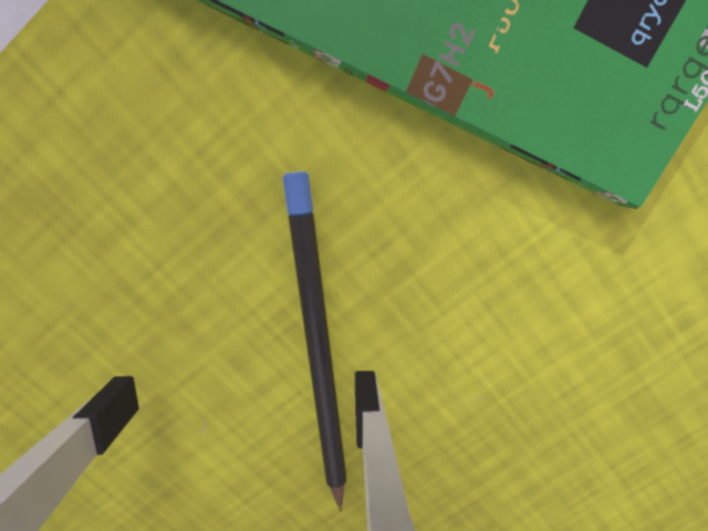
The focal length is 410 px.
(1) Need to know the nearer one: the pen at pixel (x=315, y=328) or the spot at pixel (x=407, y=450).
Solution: the pen at pixel (x=315, y=328)
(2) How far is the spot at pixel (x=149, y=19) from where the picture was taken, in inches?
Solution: 5 inches
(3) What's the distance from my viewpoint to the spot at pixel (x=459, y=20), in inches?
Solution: 5 inches
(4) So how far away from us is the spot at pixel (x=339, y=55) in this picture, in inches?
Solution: 5 inches
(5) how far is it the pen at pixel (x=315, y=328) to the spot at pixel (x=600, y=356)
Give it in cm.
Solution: 12 centimeters
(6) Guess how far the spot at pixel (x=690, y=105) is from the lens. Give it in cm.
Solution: 13 centimeters
